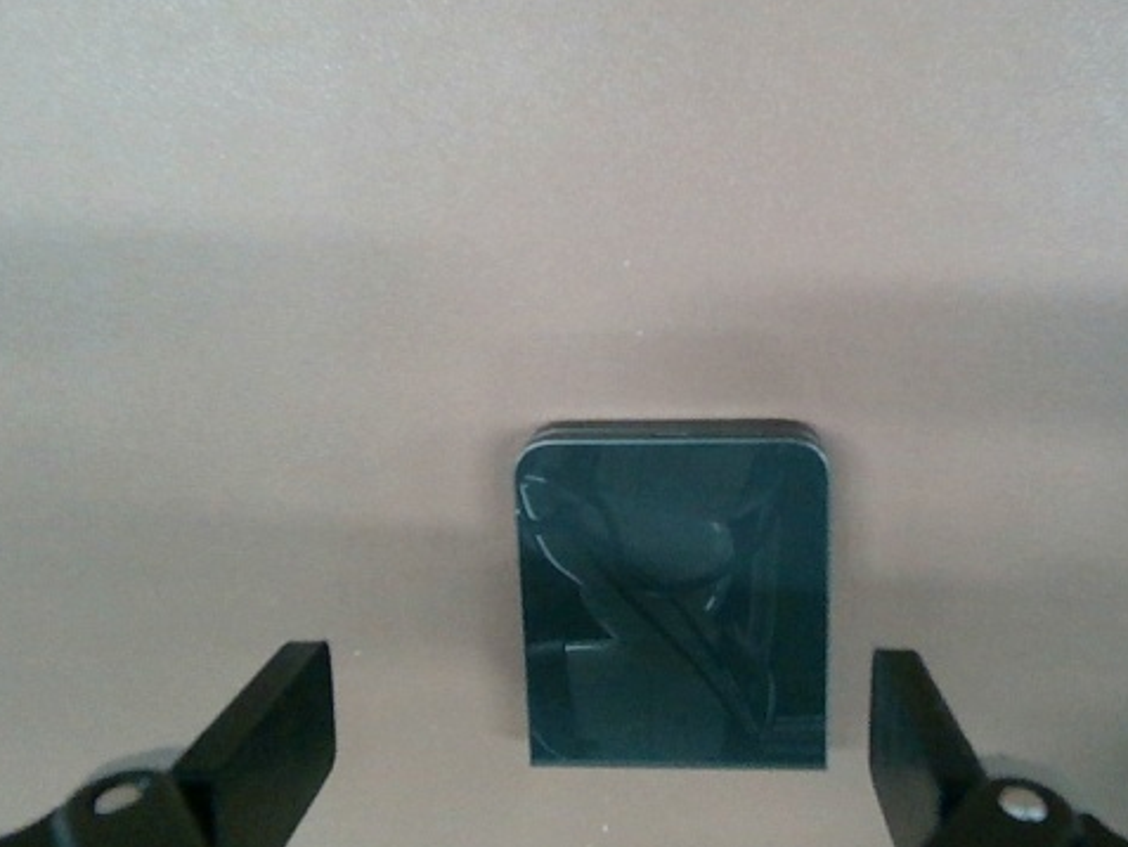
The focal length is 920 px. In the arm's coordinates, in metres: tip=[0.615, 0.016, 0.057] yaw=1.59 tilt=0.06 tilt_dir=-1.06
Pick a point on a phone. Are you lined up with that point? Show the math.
Phone: pixel (675, 597)
Going straight down, the gripper lands at: (631, 570)
Offset right in the image ~ 0.009 m
Offset up in the image ~ -0.007 m
Image right, in the arm's axes = (cos(yaw), sin(yaw)) = (cos(1.59), sin(1.59)) = (-0.019, 1.000)
Image up, in the arm's axes = (-sin(yaw), cos(yaw)) = (-1.000, -0.019)
Move = offset right * image right + offset up * image up = 0.009 * (-0.019, 1.000) + (-0.007) * (-1.000, -0.019) = (0.007, 0.009) m
Goal = tip + move = (0.615, 0.016) + (0.007, 0.009) = (0.622, 0.025) m
Length of the move = sqrt(0.007**2 + 0.009**2) = 0.011 m
Lined up (within 0.02 m)? 0.011 < 0.02, so yes
